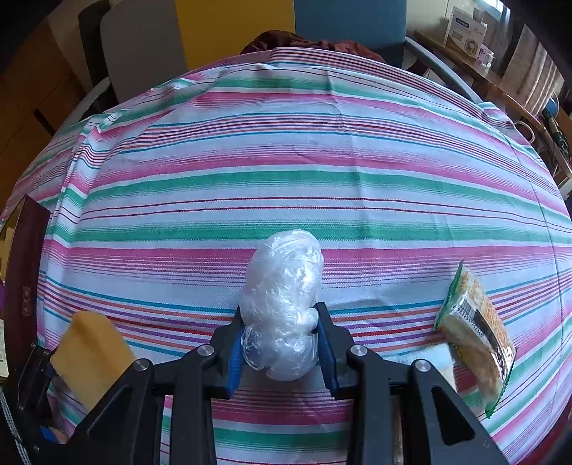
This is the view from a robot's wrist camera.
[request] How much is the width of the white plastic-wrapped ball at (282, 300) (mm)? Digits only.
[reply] 37
